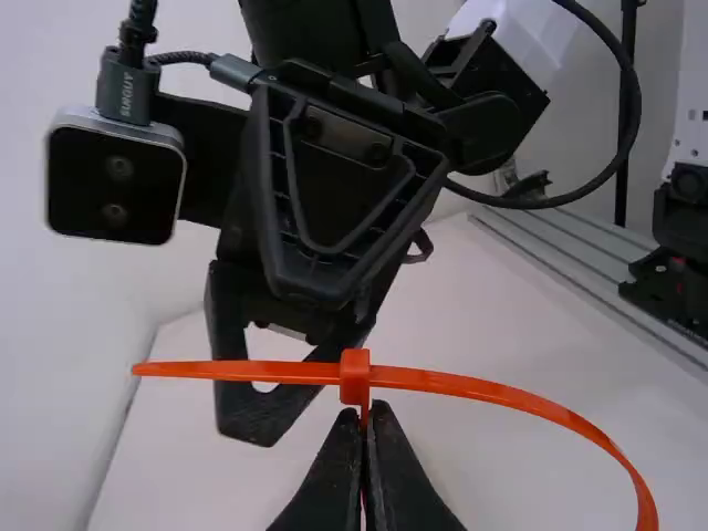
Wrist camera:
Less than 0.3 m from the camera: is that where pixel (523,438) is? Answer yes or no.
no
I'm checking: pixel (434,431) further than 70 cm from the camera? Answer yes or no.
no
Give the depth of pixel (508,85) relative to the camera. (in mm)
Maybe 235 mm.
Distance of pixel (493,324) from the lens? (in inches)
About 23.2 in.
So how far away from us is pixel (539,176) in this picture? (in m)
Its depth is about 0.828 m.
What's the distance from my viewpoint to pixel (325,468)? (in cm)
6.5 cm or so.
